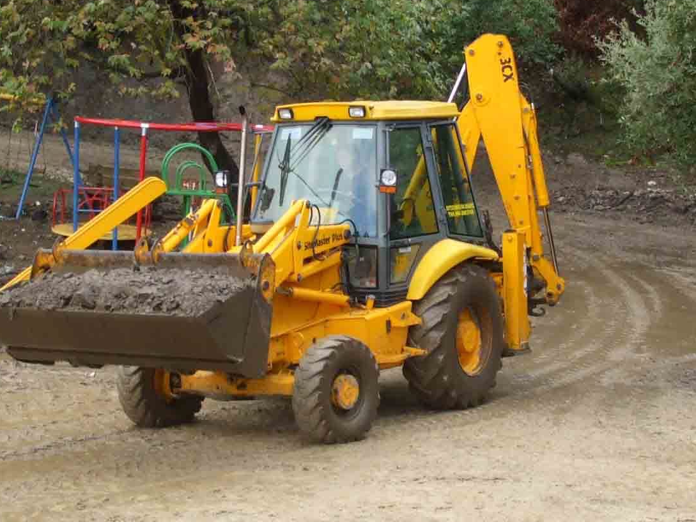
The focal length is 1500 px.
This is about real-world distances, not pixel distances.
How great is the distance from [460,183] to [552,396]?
1976mm

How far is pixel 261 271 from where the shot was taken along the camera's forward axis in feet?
32.2

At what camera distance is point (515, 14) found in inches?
1075

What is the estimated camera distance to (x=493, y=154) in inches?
510

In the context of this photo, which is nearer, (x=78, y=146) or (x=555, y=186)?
(x=78, y=146)

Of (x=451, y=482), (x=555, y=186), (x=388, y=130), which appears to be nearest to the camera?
(x=451, y=482)

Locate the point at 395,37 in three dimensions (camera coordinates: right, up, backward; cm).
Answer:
(52, 242, -1615)

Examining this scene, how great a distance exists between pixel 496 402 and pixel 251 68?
6.88 m

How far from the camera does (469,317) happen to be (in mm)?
12106

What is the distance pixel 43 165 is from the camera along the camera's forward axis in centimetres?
2600

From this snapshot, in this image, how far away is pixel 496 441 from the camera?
420 inches

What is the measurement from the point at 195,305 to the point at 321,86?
809cm

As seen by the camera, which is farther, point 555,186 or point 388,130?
point 555,186

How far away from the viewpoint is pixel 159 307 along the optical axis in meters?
9.47

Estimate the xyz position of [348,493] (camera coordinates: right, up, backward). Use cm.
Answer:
(0, -140, -912)

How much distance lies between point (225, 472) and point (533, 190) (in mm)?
4523

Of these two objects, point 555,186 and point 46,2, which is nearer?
point 46,2

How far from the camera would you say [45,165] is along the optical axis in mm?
26029

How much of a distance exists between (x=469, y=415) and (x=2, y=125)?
1996 cm

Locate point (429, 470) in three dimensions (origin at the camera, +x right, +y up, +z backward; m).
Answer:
(0.53, -1.35, -9.72)

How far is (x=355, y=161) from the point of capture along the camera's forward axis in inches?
447

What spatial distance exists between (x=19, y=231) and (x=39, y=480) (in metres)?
10.9

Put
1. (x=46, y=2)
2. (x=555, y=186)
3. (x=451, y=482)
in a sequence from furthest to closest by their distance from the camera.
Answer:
1. (x=555, y=186)
2. (x=46, y=2)
3. (x=451, y=482)
